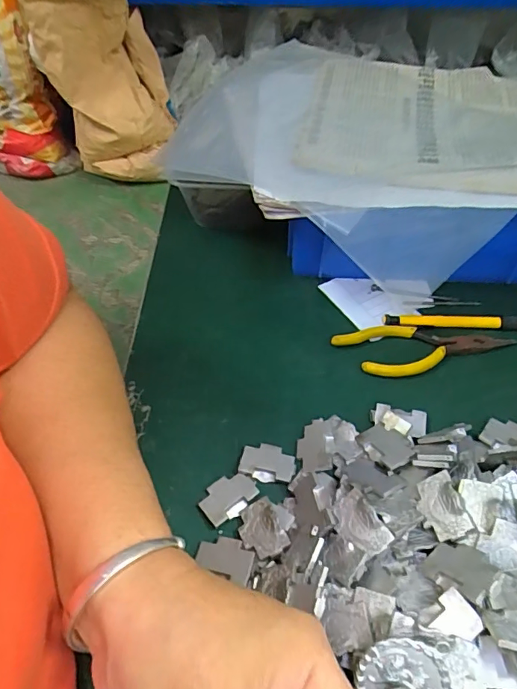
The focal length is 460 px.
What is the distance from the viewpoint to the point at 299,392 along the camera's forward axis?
1.115 ft

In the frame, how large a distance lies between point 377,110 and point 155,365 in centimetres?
28.3

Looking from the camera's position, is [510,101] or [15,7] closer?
[510,101]

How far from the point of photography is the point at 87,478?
0.199m

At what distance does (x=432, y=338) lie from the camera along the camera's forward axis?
1.196 ft

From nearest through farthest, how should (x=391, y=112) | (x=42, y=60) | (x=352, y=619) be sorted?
(x=352, y=619) → (x=391, y=112) → (x=42, y=60)

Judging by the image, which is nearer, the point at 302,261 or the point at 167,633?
the point at 167,633

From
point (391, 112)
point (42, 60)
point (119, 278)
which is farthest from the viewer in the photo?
point (42, 60)

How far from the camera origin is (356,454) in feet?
0.992

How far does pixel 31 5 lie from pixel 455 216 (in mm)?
2292

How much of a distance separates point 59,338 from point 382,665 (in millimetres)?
218

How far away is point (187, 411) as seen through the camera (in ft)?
1.103

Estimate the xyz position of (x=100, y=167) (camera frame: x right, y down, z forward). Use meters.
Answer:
(-0.661, -0.741, 1.939)

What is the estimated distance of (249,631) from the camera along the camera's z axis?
161 mm

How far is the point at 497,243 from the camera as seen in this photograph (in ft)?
1.173

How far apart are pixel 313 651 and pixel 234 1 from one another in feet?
7.283

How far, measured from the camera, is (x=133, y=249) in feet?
5.351

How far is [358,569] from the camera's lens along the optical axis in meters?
0.237

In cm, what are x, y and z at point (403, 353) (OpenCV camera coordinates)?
(11.3, 0.7, 36.1)

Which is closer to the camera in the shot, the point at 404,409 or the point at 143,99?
the point at 404,409

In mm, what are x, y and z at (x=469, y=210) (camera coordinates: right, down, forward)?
(149, -95, 330)

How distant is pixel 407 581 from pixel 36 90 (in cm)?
248.7

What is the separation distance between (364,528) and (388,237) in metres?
0.211
